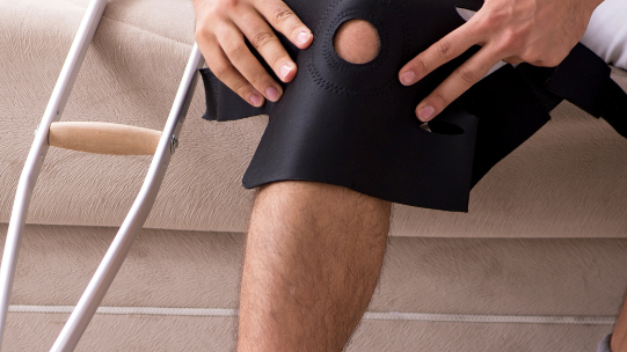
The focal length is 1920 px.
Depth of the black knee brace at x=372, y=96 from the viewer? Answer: 1.44 m
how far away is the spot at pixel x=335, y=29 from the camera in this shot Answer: 1.45 m
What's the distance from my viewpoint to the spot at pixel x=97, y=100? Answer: 1.72 m
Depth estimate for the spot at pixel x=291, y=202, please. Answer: 1.46 m
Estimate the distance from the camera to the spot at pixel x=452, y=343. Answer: 1.76 m
